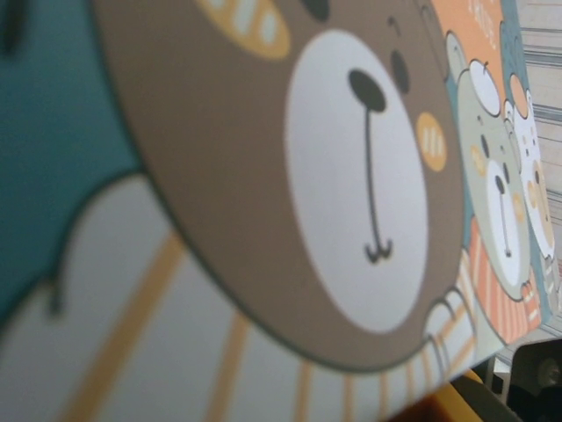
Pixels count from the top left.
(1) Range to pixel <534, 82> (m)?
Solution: 0.486 m.
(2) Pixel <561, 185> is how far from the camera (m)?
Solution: Roughly 0.507 m from the viewpoint.
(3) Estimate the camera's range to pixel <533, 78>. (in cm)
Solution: About 48.6 cm.
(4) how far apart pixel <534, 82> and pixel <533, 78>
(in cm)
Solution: roughly 0.5 cm
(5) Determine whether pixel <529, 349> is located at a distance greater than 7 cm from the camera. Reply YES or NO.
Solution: YES
